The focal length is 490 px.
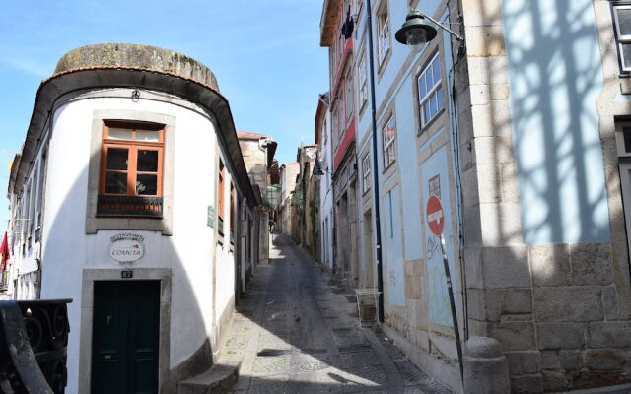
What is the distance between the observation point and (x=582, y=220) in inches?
234

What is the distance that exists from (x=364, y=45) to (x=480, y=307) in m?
9.56

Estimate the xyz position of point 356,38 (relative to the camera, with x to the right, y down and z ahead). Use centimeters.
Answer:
(124, -479, 1485)

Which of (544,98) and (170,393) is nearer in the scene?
(544,98)

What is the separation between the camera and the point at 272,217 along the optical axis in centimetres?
4888

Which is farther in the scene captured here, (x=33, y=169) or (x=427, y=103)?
(x=33, y=169)

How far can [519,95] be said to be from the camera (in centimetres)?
621

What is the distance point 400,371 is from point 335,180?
12.2 m

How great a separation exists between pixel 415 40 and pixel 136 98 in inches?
186

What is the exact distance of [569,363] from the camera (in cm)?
572

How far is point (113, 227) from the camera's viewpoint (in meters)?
7.82

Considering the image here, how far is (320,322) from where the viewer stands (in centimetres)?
1210

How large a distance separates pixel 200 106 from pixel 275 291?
9648mm

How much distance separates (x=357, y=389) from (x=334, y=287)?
32.3 ft

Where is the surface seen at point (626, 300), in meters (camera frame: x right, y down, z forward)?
(3.67, 1.23, 5.80)

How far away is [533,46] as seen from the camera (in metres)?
6.32

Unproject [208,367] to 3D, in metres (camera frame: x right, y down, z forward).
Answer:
(-1.83, 2.92, 8.39)

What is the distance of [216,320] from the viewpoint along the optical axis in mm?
9391

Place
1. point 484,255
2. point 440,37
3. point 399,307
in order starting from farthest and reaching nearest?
1. point 399,307
2. point 440,37
3. point 484,255

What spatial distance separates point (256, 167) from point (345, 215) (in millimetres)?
10720

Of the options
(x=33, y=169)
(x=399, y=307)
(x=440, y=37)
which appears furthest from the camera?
(x=33, y=169)

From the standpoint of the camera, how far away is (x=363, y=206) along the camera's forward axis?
14109 millimetres

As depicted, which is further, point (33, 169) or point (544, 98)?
point (33, 169)
